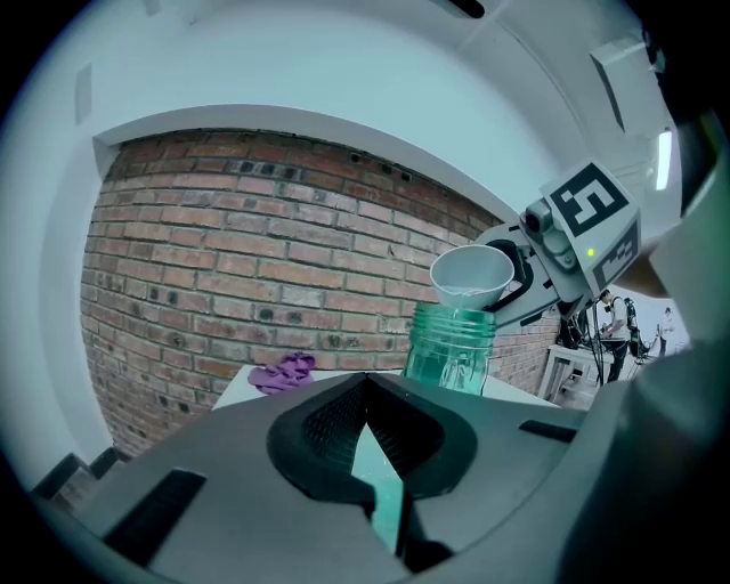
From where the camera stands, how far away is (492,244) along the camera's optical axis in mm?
166

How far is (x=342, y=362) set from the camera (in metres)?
0.49

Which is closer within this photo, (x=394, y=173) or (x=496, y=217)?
(x=394, y=173)

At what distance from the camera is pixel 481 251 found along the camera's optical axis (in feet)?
0.52

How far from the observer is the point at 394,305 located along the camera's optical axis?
534mm

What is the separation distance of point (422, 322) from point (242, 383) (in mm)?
416

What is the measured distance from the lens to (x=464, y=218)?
2.083 ft

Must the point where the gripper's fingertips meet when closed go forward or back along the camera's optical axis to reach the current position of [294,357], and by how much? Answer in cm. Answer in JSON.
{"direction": "forward", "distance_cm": 30.5}

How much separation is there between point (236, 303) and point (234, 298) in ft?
0.05

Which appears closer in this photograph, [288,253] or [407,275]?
[288,253]

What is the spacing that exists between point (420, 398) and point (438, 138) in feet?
2.22

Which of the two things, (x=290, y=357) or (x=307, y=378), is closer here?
(x=307, y=378)

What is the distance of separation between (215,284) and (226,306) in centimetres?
6.6

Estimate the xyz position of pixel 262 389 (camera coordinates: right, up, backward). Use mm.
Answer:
(-210, -208, -307)

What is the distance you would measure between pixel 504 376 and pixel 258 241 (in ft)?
4.30

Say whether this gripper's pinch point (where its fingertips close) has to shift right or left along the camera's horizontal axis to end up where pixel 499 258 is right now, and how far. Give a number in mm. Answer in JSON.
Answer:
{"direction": "right", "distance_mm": 127}

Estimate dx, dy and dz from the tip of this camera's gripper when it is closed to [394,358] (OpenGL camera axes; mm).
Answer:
(94, -167, -428)

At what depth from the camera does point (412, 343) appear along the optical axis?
4.75 inches

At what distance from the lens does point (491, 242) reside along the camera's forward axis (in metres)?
0.17

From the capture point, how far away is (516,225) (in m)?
0.15

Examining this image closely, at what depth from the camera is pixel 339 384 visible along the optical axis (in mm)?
92

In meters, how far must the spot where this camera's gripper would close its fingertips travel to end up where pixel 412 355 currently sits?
0.03

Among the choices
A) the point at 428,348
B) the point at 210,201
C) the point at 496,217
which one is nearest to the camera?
the point at 428,348

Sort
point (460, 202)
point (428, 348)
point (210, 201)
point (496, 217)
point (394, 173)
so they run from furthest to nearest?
1. point (496, 217)
2. point (460, 202)
3. point (394, 173)
4. point (210, 201)
5. point (428, 348)

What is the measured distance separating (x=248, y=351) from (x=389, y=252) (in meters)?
0.50

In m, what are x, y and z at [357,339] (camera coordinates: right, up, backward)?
(-0.015, -0.142, -0.499)

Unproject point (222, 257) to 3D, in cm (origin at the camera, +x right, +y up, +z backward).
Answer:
(-37.0, 9.0, -38.3)
